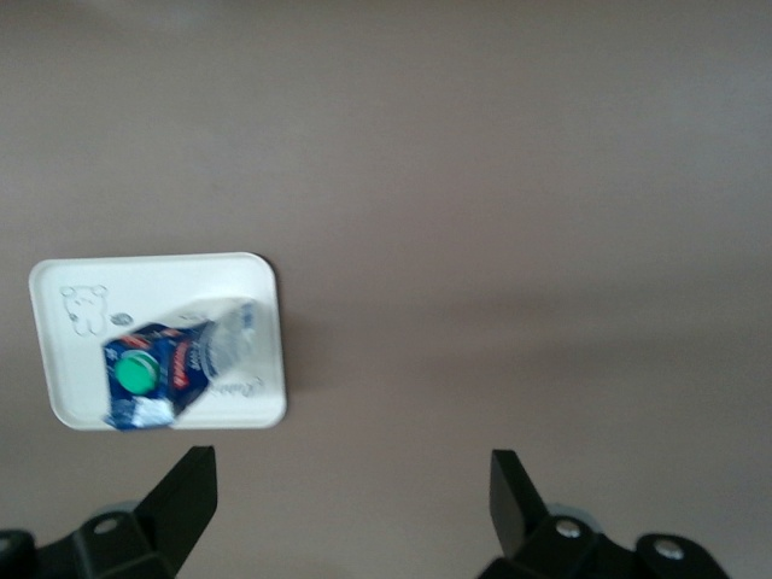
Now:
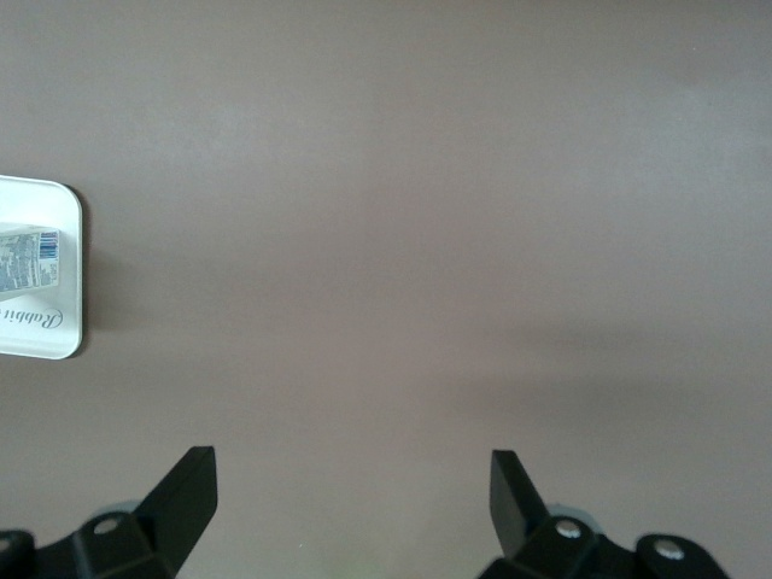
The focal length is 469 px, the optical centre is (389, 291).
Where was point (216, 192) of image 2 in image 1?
[406, 237]
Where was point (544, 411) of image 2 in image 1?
out of view
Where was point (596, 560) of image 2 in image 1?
on the gripper
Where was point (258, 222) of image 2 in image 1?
[452, 260]
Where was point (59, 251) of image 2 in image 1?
[255, 320]
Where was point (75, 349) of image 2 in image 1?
[280, 414]
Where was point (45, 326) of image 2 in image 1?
[245, 394]
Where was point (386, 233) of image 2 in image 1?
[585, 251]
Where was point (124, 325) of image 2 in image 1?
[325, 383]
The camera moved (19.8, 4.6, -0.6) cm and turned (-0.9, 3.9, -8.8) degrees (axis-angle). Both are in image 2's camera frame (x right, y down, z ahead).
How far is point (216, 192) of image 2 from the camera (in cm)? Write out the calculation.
Same point in image 1: (406, 237)
Lens distortion: small
Without the rotation = (406, 237) rotated by (0.9, -3.9, 8.8) degrees = (383, 230)
Shift in x = 383 - 216 = 167 px
Pixels from centre = 383 - 389 = -6 px
Depth = (focal length × move right - pixels from centre × move ahead) / shift = (469 × 19.8 - (-6) × (-0.6)) / 167 = (9286.2 - 3.6) / 167 = 9282.6 / 167 = 55.6 cm
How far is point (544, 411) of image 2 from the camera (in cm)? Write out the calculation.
Same point in image 1: out of view, so can't triangulate
Estimated depth ≈ 59.2 cm
